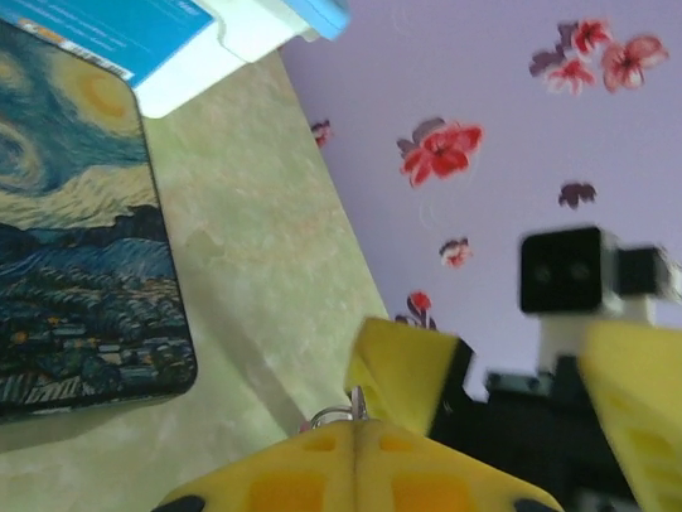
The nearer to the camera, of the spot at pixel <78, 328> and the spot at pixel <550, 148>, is the spot at pixel <78, 328>.
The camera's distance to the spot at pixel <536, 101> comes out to 613 mm.
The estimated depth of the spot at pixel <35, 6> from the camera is 283 mm.
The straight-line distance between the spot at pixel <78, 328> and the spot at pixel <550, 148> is 575 mm.
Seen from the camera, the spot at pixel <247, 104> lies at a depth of 568 mm.
